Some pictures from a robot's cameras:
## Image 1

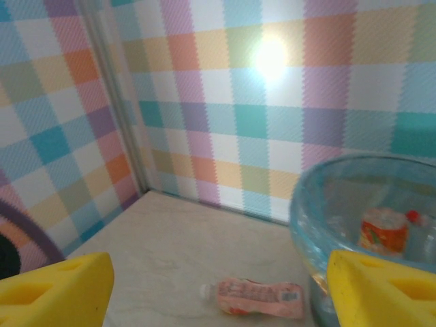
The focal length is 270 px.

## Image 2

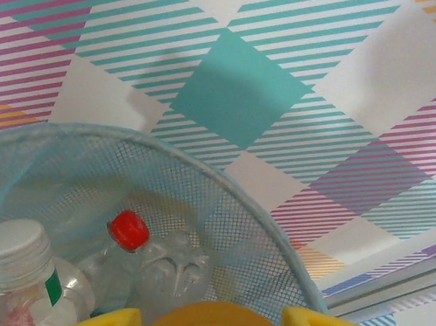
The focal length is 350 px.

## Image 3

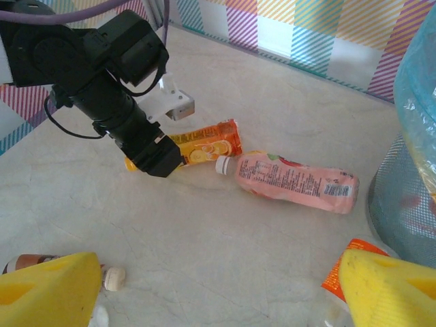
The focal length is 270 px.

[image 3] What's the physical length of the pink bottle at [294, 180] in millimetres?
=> It comes to about 210 millimeters.
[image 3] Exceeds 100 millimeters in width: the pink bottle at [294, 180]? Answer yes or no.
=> No.
